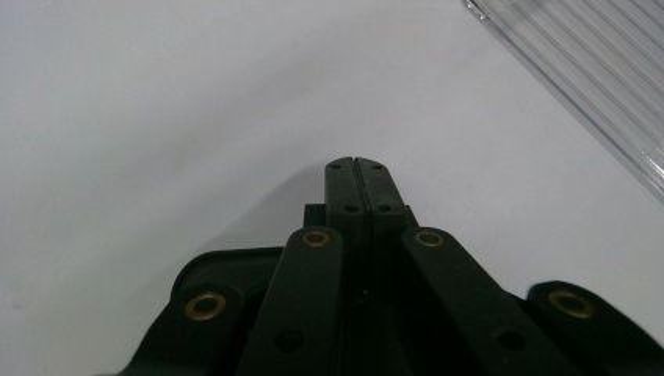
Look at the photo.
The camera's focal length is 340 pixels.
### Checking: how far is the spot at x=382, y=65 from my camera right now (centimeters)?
13.2

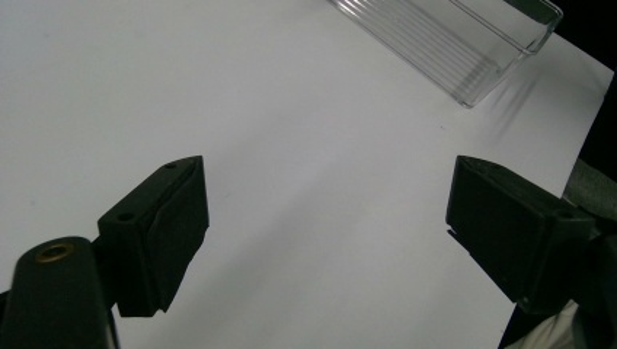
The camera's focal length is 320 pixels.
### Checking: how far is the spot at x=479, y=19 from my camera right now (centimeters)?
25.6

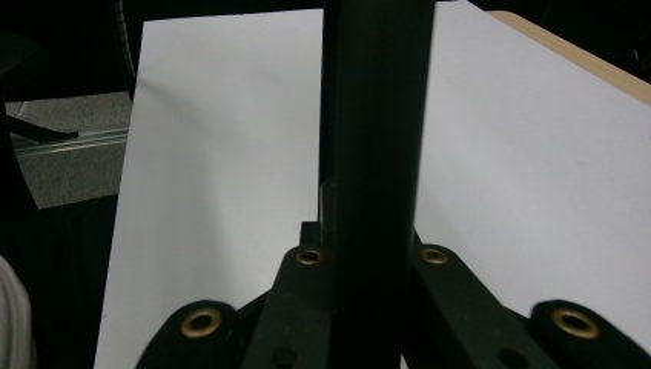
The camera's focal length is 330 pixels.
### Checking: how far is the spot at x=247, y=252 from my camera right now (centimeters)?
20.6

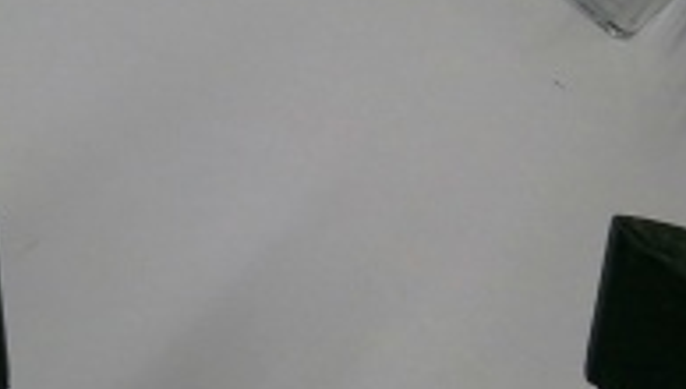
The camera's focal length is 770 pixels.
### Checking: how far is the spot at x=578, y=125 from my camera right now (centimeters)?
29.8

